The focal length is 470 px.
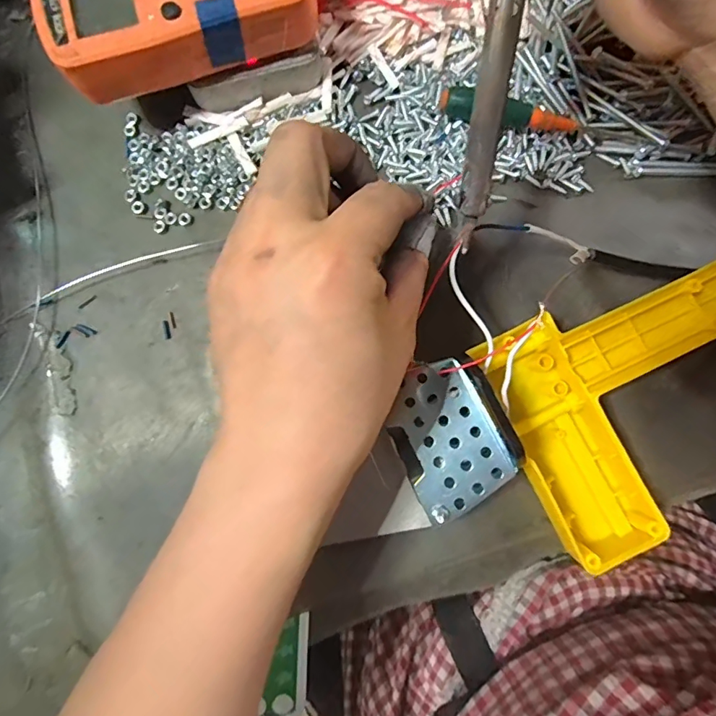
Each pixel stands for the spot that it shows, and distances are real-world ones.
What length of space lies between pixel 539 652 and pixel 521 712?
0.123ft

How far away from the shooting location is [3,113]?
28.0 cm

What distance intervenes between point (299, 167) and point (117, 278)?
167 millimetres

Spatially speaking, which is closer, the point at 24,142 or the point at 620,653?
the point at 620,653

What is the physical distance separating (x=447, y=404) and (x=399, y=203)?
0.341 ft

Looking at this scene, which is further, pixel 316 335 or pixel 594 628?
pixel 594 628

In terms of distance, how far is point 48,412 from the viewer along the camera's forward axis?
253 millimetres

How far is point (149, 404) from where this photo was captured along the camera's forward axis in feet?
0.831

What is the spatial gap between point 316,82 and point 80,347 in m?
0.203

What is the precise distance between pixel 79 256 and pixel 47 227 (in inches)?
1.13

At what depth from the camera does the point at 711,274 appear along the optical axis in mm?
235

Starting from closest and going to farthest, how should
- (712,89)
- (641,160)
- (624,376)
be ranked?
(712,89) < (624,376) < (641,160)

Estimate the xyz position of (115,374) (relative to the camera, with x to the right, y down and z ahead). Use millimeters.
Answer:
(-130, 8, 256)

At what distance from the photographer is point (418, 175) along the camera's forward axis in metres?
0.263

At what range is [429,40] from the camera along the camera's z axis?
26.4cm

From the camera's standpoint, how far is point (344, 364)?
141 millimetres

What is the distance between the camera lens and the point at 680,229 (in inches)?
10.37

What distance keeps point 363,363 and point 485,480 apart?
107mm

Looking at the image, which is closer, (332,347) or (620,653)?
(332,347)

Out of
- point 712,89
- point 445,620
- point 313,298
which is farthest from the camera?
point 445,620

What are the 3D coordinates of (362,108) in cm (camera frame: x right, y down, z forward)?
(0.3, -15.1, 27.1)

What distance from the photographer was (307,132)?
14.8 centimetres

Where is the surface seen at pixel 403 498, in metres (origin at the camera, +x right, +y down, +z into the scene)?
(0.021, 0.065, 0.226)
